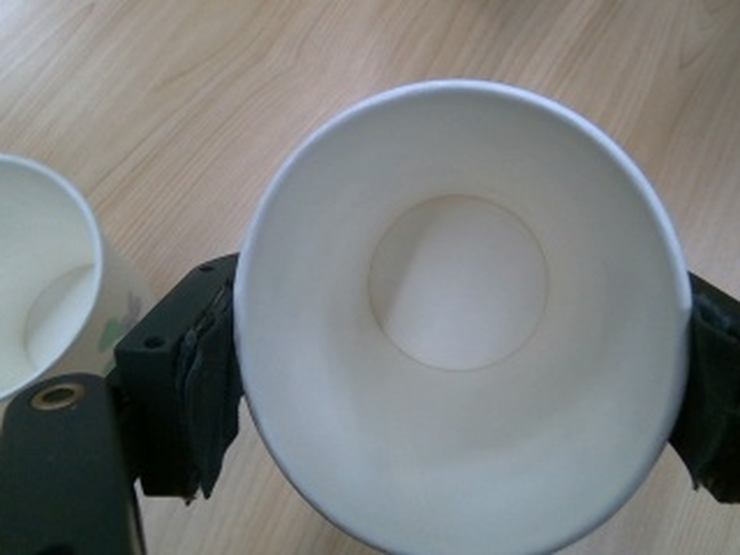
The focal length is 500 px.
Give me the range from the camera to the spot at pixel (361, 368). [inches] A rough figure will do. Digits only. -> 4
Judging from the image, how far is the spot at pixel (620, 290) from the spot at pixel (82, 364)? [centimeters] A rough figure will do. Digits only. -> 14
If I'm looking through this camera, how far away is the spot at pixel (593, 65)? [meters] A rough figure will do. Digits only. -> 0.27
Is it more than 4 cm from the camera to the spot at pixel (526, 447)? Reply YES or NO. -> YES.
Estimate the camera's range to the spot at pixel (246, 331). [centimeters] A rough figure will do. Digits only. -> 9
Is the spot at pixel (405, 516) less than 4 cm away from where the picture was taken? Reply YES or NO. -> NO.
